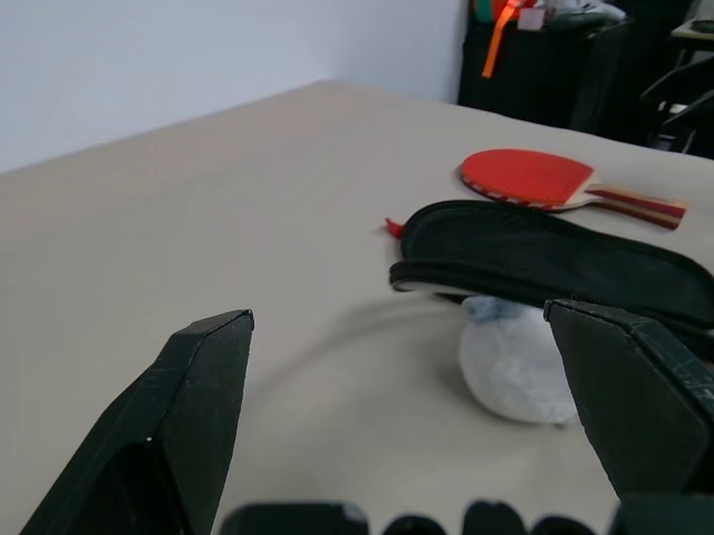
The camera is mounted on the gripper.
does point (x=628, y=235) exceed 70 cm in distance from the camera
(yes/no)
no
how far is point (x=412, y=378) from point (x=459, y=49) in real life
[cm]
approx. 122 cm
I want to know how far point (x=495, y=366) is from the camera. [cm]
approx. 23 cm
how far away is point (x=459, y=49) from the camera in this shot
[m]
approx. 1.24 m
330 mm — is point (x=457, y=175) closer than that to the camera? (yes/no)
no
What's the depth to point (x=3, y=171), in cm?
approx. 52 cm
